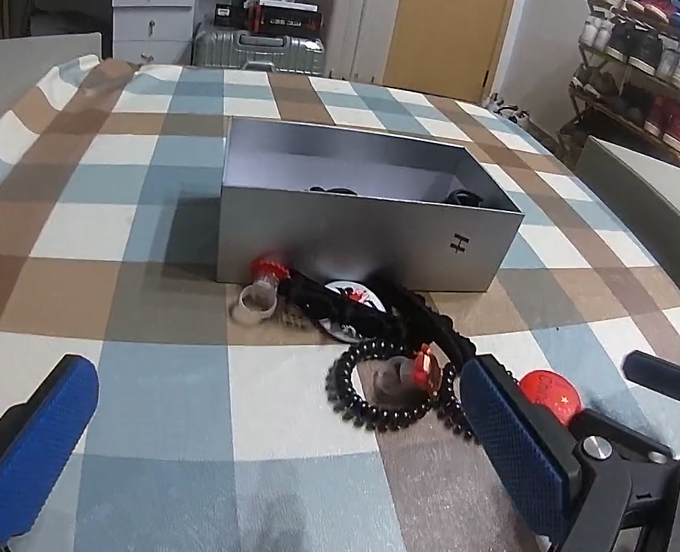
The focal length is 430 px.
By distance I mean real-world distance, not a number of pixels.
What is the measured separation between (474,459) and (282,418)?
9.5 cm

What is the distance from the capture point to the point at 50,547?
109mm

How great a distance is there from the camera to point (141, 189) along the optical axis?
0.295 metres

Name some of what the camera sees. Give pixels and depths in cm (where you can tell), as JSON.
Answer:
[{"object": "red China badge", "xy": [548, 389], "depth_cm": 22.2}, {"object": "table", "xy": [138, 196], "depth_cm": 28.7}, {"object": "shoe rack", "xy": [646, 57]}, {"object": "red-capped ring", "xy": [256, 299]}, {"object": "grey open box", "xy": [363, 220], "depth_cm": 22.9}]

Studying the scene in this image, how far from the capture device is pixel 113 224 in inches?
10.12

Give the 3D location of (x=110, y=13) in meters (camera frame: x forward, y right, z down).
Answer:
(1.317, -0.907, -1.070)

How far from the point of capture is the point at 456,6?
2012mm

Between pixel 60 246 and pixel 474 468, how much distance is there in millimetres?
269

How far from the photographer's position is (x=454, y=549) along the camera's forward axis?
151 millimetres

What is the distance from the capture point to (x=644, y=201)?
47.0 cm

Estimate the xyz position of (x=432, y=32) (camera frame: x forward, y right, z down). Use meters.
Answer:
(2.101, 0.564, -1.345)

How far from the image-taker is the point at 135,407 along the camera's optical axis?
0.169m

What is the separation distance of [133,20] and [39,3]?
2.345 feet

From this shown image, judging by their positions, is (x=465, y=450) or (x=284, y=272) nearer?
(x=465, y=450)

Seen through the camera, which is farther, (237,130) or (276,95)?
(276,95)

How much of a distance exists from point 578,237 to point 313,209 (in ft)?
1.030

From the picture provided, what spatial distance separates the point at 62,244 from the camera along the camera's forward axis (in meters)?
0.230

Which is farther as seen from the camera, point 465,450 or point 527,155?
point 527,155
